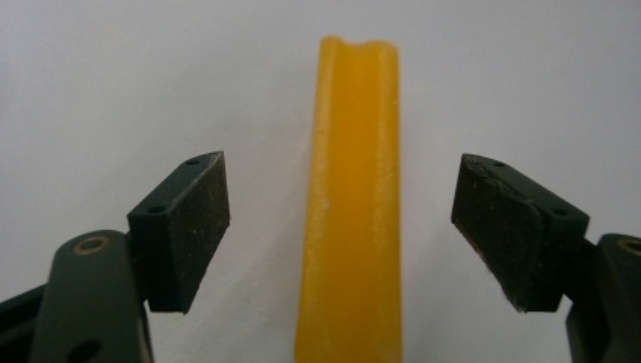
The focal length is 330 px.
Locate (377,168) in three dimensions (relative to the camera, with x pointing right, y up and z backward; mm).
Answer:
(18, 4, -102)

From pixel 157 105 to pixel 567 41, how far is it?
0.820 ft

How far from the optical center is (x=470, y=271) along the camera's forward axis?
0.525 ft

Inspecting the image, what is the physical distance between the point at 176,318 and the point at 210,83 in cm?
12.3

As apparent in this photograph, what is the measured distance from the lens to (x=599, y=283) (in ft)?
0.21

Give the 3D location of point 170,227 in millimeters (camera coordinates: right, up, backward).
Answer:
(-33, -10, -72)

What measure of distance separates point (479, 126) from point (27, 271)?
0.788 feet

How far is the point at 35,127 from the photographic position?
0.17 metres

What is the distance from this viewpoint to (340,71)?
4.37 inches

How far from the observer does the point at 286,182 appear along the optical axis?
0.555 ft

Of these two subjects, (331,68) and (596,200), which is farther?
(596,200)

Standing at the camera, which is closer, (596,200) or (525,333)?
(525,333)

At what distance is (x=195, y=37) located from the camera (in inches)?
7.58

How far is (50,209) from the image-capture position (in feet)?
0.52

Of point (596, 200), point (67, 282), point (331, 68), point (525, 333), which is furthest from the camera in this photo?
point (596, 200)

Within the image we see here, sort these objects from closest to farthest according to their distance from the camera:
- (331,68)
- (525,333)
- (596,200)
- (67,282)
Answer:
(67,282)
(331,68)
(525,333)
(596,200)

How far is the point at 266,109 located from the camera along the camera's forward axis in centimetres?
18.1

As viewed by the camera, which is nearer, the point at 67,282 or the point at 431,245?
the point at 67,282

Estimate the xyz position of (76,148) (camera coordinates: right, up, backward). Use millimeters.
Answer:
(-127, 17, -169)

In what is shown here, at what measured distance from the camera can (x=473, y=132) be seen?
184 millimetres

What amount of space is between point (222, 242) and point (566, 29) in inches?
9.61

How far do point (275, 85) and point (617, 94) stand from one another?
0.20 metres

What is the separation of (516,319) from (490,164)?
102mm
